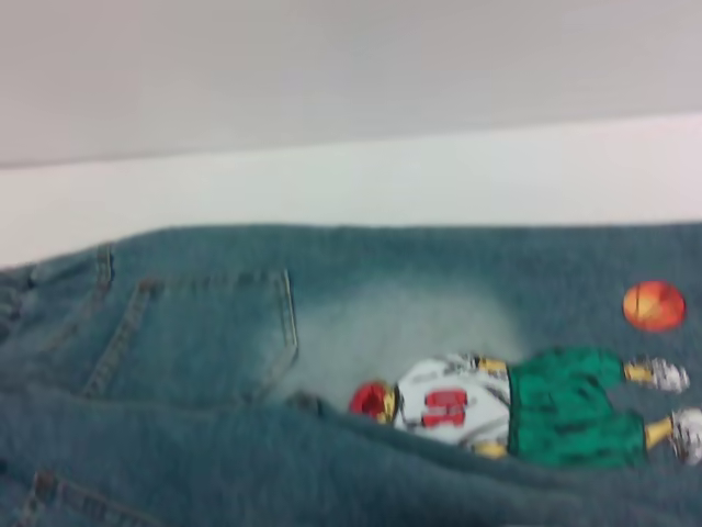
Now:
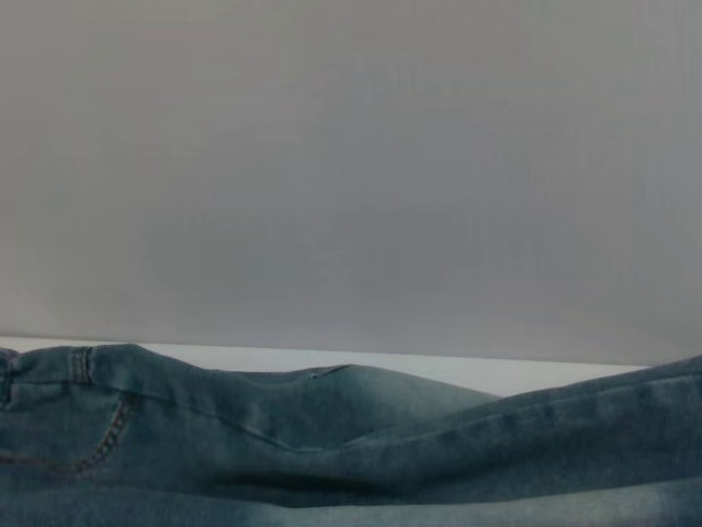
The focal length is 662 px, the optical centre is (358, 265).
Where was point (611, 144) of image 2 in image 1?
out of view
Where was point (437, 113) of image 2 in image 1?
out of view
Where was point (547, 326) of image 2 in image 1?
[529, 87]
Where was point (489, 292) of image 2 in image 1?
[474, 62]
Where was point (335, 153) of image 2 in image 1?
out of view
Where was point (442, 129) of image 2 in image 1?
out of view
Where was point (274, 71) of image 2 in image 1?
out of view
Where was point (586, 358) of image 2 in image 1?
[565, 112]
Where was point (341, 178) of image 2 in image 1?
out of view
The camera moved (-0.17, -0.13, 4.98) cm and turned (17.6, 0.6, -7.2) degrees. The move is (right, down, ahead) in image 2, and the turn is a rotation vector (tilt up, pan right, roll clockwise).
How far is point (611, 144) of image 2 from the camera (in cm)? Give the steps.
Same point in image 1: out of view, so can't triangulate
Depth by eye ≈ 32.6 cm
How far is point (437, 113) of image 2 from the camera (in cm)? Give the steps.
Same point in image 1: out of view, so can't triangulate
Depth by eye ≈ 34.6 cm
